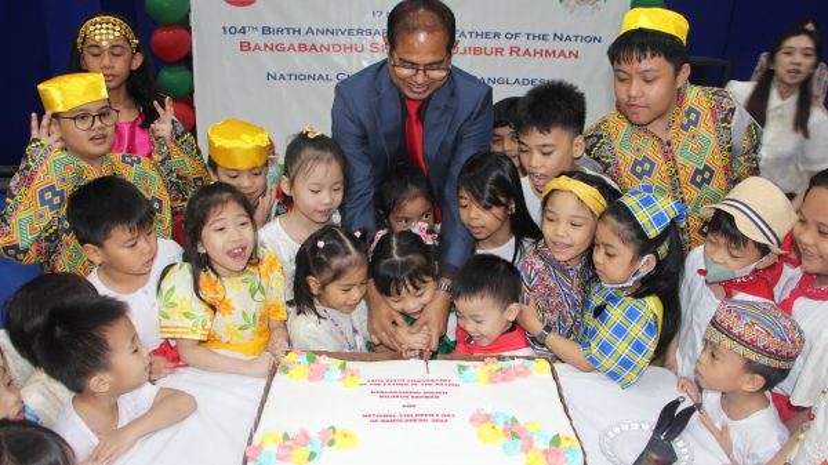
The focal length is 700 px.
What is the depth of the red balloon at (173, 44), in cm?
455.9
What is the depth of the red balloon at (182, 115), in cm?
478.5
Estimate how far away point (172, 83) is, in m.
4.73
